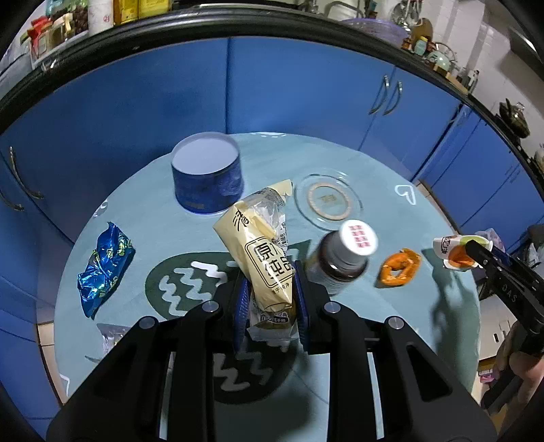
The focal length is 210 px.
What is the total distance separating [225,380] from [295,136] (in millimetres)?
335

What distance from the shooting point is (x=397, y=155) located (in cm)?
68.4

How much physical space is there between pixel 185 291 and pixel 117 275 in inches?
2.72

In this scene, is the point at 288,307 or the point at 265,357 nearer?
the point at 288,307

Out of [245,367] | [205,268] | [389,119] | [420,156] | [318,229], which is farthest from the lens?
[420,156]

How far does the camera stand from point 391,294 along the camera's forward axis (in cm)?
18.2

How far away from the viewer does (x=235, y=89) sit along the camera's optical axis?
0.819ft

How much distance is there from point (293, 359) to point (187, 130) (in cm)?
30.6

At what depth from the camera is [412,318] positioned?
16.7 cm

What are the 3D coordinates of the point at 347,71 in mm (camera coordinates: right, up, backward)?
(137, 265, -292)

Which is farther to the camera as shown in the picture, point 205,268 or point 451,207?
point 451,207

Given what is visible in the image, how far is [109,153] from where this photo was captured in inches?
8.64

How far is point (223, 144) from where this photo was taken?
0.200m

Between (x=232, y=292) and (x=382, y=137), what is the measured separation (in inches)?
24.54

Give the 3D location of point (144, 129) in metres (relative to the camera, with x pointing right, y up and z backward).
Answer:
(-0.171, 0.120, -0.227)

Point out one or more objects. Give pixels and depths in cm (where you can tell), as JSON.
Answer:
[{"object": "yellow snack wrapper", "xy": [258, 238], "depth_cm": 9.8}, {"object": "white cap", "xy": [340, 262], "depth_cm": 14.0}, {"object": "blue foil wrapper", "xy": [105, 265], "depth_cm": 14.1}, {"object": "glass dish", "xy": [328, 201]}, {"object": "blue tin", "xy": [207, 177], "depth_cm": 17.6}, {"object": "round teal table", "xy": [163, 218], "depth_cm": 20.1}]

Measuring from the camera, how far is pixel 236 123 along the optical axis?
0.991ft

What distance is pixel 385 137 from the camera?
534mm
